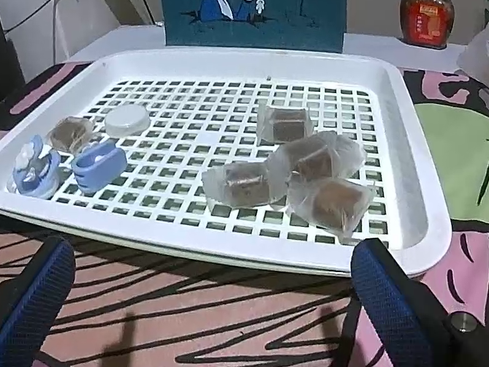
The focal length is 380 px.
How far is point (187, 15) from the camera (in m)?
0.519
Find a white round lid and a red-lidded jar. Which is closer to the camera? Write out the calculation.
White round lid: at (128, 120), depth ≈ 30.8 cm
Red-lidded jar: at (424, 9), depth ≈ 43.7 cm
Compare the depths: 30.8 < 43.7
Closer: white round lid
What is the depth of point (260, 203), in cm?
22.1
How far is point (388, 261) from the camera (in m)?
0.095
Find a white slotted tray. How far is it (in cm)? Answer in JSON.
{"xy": [200, 95], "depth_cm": 35.9}
